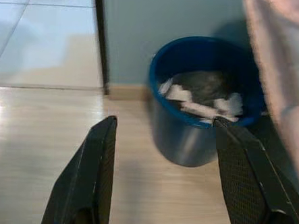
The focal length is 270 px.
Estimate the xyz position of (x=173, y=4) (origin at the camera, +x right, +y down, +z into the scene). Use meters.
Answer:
(0.059, -0.270, 0.674)

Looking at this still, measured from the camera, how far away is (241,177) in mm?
82

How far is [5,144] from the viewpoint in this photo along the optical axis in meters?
0.845

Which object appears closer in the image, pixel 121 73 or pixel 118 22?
pixel 118 22

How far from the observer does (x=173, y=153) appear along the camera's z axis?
0.792 m

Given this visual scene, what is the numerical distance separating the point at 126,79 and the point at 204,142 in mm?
358

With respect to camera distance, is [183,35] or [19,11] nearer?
[183,35]

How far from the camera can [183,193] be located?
2.669 ft

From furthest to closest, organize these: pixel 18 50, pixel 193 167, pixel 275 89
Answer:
1. pixel 18 50
2. pixel 193 167
3. pixel 275 89

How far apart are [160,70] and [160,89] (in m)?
0.065

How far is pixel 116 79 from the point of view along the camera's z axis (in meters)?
0.894

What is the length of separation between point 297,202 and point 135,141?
32.15 inches

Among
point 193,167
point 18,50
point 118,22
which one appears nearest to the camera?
point 118,22

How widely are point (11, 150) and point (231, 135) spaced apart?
2.885 ft

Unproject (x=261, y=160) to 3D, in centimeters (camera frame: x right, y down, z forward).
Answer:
(3.1, 1.3, 7.9)

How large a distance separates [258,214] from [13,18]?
1.355 metres

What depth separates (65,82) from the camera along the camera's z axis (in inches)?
38.85

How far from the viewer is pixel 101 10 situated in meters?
0.683

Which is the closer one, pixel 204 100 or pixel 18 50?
pixel 204 100

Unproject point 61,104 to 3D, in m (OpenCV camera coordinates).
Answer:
(-0.300, -0.027, 0.930)

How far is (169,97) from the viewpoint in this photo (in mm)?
767

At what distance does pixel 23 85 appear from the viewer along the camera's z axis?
3.167 ft

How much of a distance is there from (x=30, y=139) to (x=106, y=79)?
0.304m
